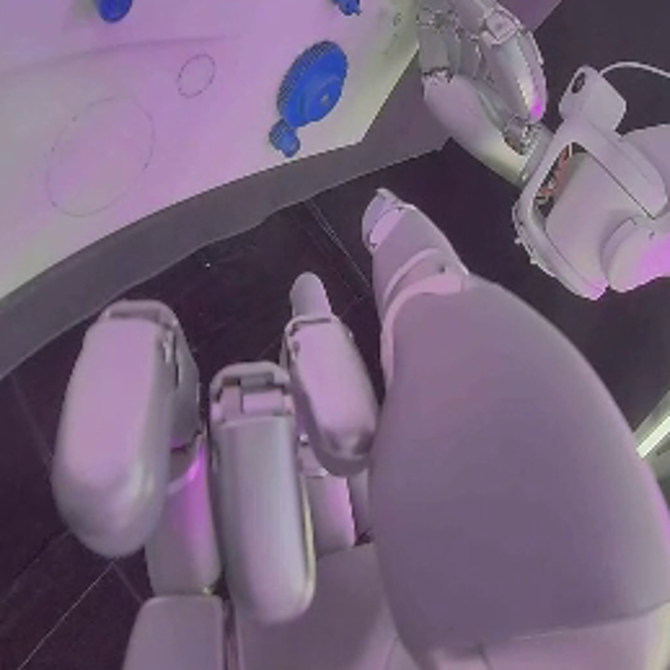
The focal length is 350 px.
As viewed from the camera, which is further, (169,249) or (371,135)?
(371,135)

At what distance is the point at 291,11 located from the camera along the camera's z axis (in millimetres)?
180

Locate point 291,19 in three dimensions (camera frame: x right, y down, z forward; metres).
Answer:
(-0.035, -0.155, 0.185)

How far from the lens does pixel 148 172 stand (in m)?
0.199

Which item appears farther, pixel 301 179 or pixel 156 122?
pixel 301 179

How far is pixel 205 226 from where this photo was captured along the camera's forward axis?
0.993 feet

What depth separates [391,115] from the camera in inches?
16.45

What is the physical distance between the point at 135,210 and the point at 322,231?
82.5cm

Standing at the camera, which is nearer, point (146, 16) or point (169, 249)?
point (146, 16)

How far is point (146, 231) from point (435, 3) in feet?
0.874

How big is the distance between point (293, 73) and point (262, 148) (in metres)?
0.068

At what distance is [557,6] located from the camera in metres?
0.455

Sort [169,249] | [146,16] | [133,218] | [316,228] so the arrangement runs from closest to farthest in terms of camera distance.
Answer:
[146,16]
[133,218]
[169,249]
[316,228]

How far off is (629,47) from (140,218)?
796mm

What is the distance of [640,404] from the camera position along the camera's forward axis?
0.746m

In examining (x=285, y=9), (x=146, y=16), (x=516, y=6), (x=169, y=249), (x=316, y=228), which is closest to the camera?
(x=146, y=16)

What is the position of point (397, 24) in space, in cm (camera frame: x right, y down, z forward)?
(4.4, -22.2, 26.0)

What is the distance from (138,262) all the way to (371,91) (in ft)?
0.843

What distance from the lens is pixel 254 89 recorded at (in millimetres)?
216

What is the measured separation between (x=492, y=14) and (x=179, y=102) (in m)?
0.203

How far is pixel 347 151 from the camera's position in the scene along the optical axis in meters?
0.414

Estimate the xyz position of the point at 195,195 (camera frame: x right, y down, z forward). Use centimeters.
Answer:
(-11.1, -8.5, 25.6)

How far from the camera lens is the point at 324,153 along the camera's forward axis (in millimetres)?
376
